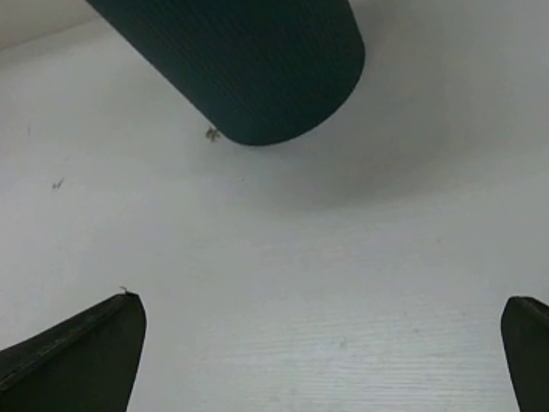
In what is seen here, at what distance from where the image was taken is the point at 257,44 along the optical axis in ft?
1.518

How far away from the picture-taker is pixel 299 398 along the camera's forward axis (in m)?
0.408

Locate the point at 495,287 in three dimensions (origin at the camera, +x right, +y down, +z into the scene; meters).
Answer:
(0.144, 0.053, 0.385)

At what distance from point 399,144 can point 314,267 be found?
0.400 ft

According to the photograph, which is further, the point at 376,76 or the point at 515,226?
the point at 376,76

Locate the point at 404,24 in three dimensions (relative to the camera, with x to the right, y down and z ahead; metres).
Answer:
(0.122, -0.170, 0.566)

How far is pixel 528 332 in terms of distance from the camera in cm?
12.6

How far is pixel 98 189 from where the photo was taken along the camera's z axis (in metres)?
0.643

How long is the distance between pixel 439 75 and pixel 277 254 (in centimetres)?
20.5

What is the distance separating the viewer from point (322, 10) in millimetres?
488

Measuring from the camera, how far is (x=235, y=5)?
1.422 feet

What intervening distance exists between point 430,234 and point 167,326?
0.731 ft

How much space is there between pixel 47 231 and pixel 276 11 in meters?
0.348

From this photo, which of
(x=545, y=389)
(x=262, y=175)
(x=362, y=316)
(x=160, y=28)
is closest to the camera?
(x=545, y=389)

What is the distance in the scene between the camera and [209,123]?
0.619 meters

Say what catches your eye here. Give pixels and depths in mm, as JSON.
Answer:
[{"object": "bin", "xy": [235, 25], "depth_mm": 446}, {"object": "table", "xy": [480, 164], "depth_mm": 442}]

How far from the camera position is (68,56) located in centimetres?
84.0

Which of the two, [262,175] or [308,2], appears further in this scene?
[262,175]
